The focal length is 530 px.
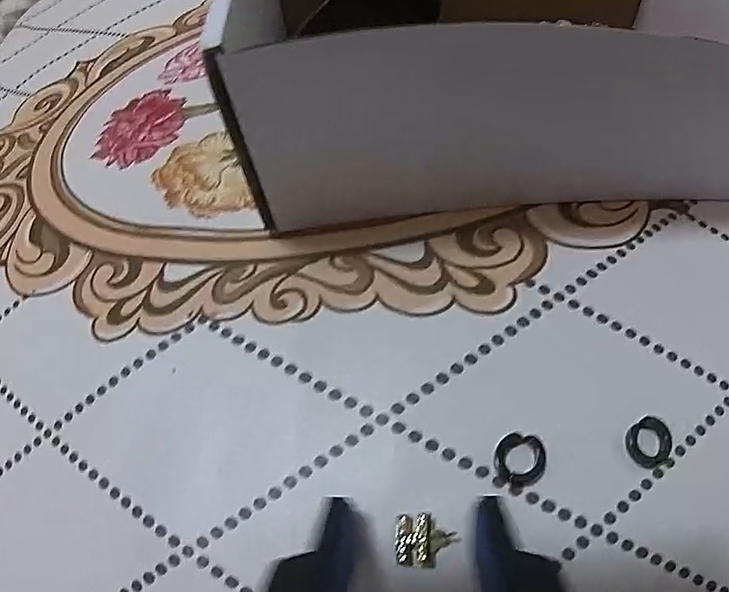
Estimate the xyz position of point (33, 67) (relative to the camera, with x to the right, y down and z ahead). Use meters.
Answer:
(-0.205, -0.148, 0.261)

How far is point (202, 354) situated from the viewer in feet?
0.493

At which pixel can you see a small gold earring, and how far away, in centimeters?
(418, 541), 11.9 centimeters

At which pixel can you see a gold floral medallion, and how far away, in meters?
(130, 253), 0.173 meters

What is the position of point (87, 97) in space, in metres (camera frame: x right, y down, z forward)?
(-0.139, -0.103, 0.229)

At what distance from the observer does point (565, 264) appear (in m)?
0.155

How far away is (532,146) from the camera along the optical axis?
0.471 ft

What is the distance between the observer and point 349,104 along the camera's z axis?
0.416 ft

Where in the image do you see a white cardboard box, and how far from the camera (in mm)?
(494, 132), 138 mm

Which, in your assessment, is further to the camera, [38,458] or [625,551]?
[38,458]

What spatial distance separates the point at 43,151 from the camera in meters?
0.212

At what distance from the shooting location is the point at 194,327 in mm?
155

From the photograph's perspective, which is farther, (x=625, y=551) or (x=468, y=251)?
(x=468, y=251)

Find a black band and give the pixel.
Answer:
(377, 2)

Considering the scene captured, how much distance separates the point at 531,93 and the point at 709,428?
0.344 ft

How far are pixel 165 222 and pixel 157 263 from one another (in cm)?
1.7

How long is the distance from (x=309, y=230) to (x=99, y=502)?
0.342ft

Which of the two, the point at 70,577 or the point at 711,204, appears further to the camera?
the point at 711,204

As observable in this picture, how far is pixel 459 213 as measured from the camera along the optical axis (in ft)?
0.548

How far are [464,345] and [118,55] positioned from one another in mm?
241

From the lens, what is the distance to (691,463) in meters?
0.120
